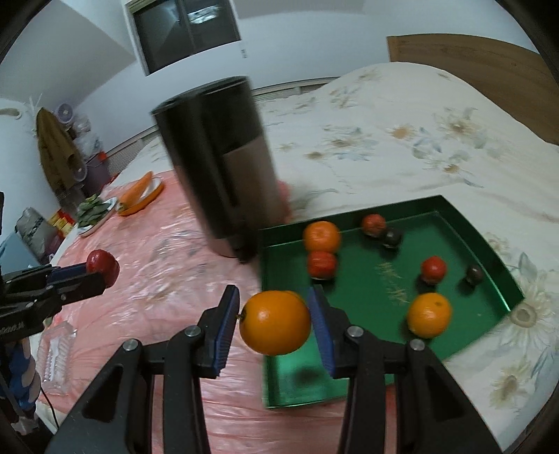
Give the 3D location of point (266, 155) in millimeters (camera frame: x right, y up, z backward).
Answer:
(-10, 101, -262)

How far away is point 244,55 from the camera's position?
1.349 metres

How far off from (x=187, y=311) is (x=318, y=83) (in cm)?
203.3

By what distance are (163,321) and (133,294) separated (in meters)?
0.092

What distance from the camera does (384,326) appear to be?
0.177 m

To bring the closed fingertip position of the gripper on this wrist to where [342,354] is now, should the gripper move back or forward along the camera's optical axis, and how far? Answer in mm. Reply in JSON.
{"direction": "back", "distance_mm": 62}

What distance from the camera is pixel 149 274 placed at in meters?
0.302

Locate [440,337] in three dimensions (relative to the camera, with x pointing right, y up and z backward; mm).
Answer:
(166, -103, -147)

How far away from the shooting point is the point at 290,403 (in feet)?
0.463

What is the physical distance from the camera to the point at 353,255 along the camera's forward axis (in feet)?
0.839

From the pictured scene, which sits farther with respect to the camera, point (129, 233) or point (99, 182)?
point (99, 182)

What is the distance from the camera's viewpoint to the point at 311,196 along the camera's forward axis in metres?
0.363

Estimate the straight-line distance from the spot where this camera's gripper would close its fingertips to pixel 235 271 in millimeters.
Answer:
158

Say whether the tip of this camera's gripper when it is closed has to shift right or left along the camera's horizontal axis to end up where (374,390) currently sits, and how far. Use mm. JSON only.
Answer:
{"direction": "right", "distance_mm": 28}

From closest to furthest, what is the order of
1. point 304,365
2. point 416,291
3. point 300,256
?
point 304,365 < point 416,291 < point 300,256

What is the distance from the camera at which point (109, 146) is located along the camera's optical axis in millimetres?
1648

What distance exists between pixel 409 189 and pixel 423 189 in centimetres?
3.0

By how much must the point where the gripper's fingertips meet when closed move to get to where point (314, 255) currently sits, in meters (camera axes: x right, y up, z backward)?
(0.044, 0.013, -0.100)

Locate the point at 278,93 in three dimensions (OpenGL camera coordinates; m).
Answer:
(0.042, 1.251, -1.619)

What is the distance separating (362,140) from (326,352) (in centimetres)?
55.9

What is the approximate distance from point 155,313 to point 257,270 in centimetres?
15.3

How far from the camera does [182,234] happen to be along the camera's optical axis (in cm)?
36.7

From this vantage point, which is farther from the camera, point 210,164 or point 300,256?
point 300,256

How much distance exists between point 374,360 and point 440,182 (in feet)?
1.340

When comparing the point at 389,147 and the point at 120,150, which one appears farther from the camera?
the point at 120,150

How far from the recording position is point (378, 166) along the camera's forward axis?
39.0 cm

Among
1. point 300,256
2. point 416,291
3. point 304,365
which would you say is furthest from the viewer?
point 300,256
